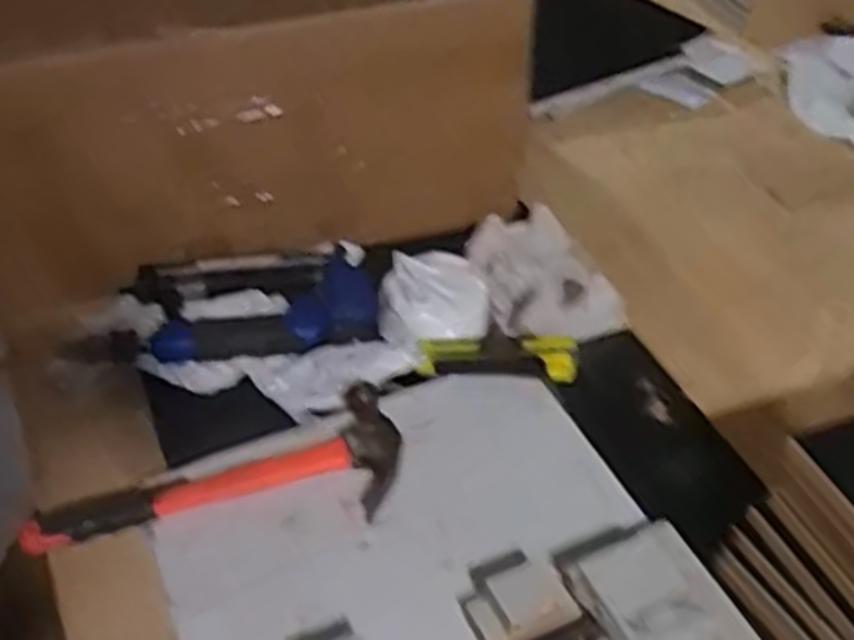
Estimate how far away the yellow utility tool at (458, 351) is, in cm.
71.4
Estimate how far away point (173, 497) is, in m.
0.645
